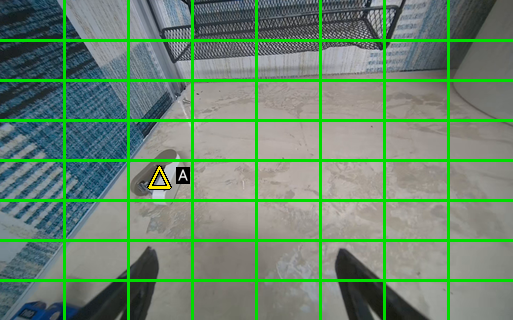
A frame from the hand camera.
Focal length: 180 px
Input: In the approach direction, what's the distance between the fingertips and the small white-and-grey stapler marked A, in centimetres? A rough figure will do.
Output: I'd say 12 cm.
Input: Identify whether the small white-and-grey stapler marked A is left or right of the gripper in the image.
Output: I'm going with left.
